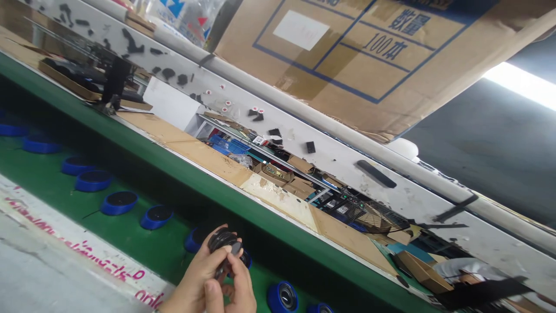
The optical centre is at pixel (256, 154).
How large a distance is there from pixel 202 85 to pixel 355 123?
16.2cm

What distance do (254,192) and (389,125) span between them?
0.672 m

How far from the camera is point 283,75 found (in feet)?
0.444

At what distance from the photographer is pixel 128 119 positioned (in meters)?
0.760

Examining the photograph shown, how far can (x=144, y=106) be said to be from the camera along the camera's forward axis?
1013mm

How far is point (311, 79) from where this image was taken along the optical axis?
0.424ft

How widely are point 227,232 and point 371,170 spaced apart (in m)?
0.318

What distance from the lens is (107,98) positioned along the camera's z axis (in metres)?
0.659

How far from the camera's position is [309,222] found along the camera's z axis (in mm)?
719

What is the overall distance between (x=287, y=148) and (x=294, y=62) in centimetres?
10.8

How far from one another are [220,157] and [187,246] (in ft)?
2.082

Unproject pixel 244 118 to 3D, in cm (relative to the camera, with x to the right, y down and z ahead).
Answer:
(-1.3, -5.0, 14.2)

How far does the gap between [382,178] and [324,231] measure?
32.03 inches

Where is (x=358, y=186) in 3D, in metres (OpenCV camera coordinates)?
(0.102, 0.043, 0.138)

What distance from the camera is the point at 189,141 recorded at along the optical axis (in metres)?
0.879

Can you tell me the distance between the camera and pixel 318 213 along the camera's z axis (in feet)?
2.973

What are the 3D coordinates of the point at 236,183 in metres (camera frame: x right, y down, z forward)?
(-0.108, 0.199, 0.703)

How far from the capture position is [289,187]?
6.697 feet
